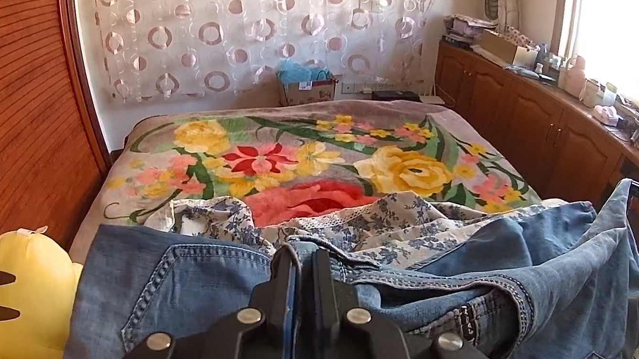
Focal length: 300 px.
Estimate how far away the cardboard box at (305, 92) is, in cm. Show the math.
Actual size: about 32.5 cm
Edge pixels: (280, 94), (334, 90)
Apparent size = sqrt((334 - 280)^2 + (94 - 90)^2) = 54 px
Depth = focal length * actual size / apparent size = 300 * 32.5 / 54 = 180.6 cm
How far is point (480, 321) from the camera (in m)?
0.106
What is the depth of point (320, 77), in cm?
173.2
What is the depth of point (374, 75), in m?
1.879
